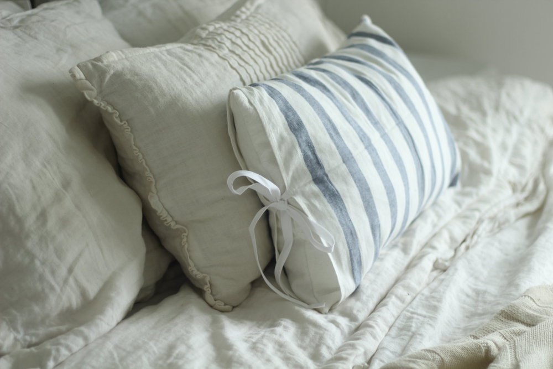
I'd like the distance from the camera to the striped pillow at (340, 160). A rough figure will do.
104 centimetres
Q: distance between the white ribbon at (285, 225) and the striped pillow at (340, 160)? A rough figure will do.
11 centimetres
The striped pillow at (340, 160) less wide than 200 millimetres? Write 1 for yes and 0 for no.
0
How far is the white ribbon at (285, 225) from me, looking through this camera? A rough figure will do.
102 centimetres
